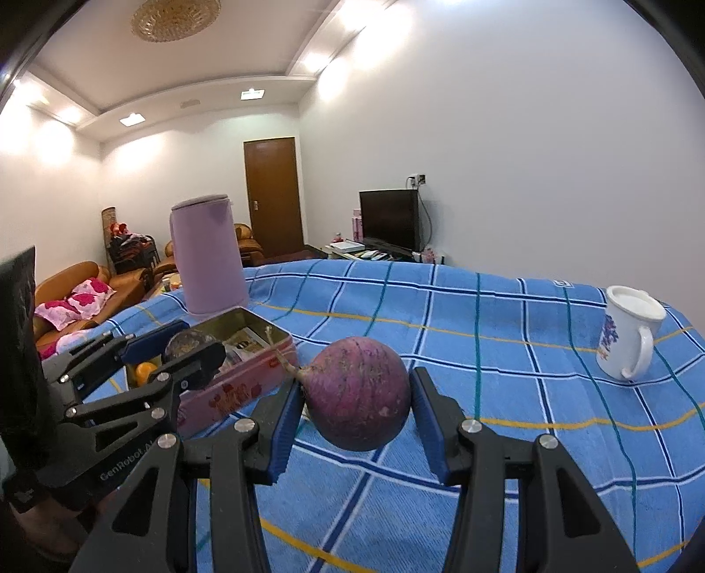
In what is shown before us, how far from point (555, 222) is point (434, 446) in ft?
4.526

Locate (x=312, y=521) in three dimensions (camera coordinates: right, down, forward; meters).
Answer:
(-0.029, 0.146, 0.136)

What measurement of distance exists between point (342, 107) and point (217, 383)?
125.30 inches

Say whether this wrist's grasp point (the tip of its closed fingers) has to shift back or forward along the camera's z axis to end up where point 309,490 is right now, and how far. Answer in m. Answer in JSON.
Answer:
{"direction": "forward", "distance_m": 0.032}

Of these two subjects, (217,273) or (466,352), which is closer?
(466,352)

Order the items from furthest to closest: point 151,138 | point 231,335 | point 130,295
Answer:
point 151,138, point 130,295, point 231,335

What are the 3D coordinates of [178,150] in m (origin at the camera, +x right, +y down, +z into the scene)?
(-2.828, -2.444, 3.106)

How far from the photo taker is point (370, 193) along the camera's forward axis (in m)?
2.141

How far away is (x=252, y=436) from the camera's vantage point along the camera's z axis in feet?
0.233

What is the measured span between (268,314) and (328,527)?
0.380 metres

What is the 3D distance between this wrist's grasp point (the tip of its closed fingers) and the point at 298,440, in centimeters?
12.8

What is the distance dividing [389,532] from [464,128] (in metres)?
1.787

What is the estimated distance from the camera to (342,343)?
0.112m

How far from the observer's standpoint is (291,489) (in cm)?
16.2

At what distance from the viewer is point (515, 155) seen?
1.069 metres

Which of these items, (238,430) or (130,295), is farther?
(130,295)

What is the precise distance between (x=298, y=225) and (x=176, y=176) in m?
2.305

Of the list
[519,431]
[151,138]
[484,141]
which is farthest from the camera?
[151,138]

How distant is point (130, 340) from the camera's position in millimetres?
133

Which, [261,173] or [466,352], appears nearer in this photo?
[466,352]

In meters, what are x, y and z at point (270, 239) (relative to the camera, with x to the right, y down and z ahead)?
(-1.426, -1.060, 4.287)

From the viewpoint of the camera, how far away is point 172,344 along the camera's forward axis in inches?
5.92

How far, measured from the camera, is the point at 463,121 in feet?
4.173

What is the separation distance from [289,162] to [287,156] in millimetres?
126

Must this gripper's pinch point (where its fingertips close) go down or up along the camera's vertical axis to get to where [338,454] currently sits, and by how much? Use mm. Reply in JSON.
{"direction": "down", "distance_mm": 86}

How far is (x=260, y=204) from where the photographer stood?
4.042 metres

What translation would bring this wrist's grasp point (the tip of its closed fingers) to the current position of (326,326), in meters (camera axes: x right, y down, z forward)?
(-0.046, -0.002, 0.278)
